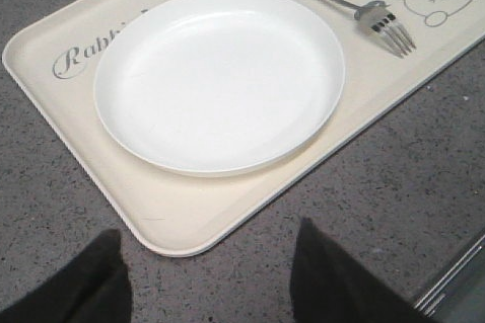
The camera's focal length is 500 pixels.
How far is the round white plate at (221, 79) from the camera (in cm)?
36.1
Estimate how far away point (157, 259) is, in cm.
30.1
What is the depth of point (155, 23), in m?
0.41
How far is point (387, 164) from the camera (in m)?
0.32
